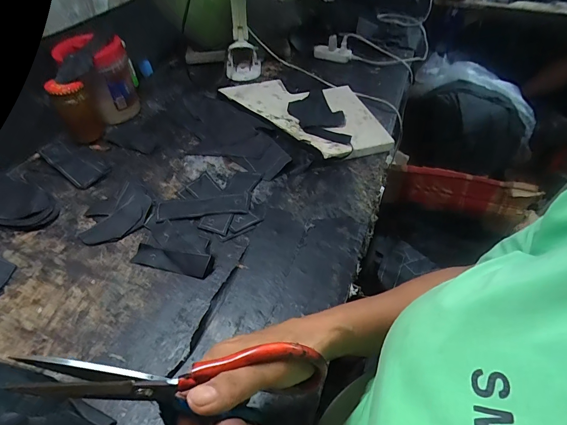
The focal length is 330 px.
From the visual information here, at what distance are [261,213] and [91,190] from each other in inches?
11.42

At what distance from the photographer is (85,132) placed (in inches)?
24.53

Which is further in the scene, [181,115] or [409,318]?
[181,115]

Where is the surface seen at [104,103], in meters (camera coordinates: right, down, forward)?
(-0.344, -0.210, 0.638)

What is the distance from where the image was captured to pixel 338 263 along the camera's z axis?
449mm

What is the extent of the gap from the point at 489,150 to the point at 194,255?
3.979 ft

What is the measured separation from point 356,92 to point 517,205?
41.5 centimetres

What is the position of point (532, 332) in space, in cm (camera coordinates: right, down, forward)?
(12.5, 6.0, 16.7)

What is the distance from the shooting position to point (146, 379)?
202 mm

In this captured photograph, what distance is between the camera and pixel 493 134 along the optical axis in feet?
3.868

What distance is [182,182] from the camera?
565 mm

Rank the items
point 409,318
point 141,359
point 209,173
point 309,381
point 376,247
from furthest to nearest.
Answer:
point 376,247 → point 209,173 → point 141,359 → point 309,381 → point 409,318

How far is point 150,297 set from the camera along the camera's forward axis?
0.414 m

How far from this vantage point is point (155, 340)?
0.376 meters

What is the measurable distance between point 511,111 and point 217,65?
0.990 m

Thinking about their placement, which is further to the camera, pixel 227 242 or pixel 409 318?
pixel 227 242

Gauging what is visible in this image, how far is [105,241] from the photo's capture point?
0.475 m

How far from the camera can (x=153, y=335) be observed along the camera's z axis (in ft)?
1.249

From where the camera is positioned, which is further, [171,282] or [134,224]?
[134,224]

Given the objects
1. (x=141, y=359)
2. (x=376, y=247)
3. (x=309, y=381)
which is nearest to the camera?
(x=309, y=381)

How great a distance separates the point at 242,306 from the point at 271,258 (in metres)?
0.077

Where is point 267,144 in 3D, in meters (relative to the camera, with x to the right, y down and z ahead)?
(-0.029, -0.124, 0.608)

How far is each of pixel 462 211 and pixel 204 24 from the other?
0.724m
